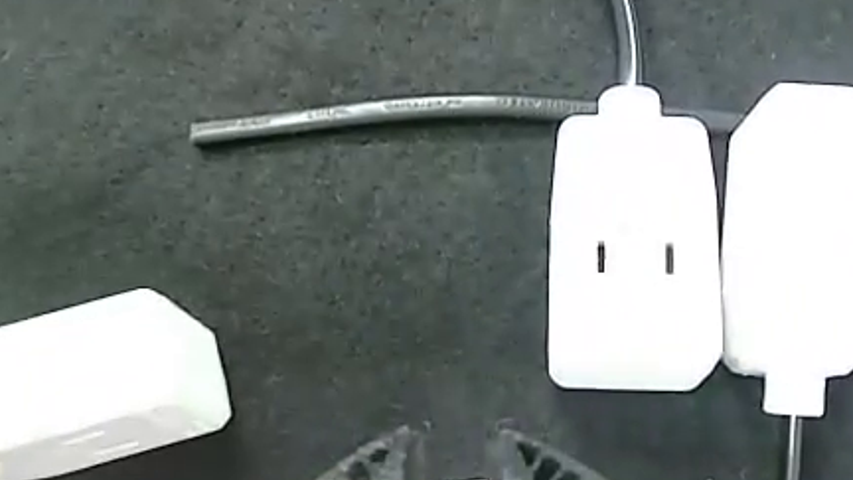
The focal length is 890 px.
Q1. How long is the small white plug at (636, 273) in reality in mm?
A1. About 58 mm.

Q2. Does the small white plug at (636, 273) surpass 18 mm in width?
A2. Yes.

